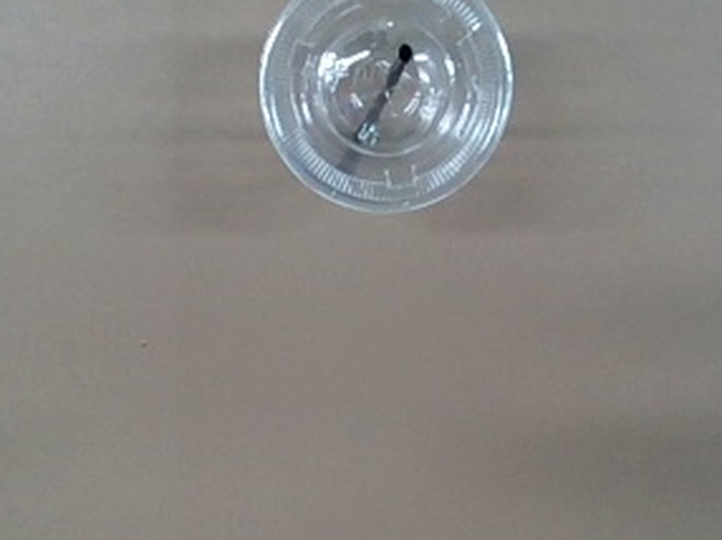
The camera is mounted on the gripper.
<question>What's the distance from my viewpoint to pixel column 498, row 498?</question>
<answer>Its depth is about 56.3 centimetres.</answer>
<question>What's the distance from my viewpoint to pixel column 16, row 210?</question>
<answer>Its depth is about 53.5 centimetres.</answer>
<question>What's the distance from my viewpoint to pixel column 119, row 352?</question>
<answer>Its depth is about 54.9 centimetres.</answer>
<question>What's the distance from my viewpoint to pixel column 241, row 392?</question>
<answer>Its depth is about 55.3 centimetres.</answer>
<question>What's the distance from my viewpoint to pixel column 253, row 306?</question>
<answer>Its depth is about 54.5 centimetres.</answer>
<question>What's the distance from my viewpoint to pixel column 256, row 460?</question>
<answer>Its depth is about 55.9 centimetres.</answer>
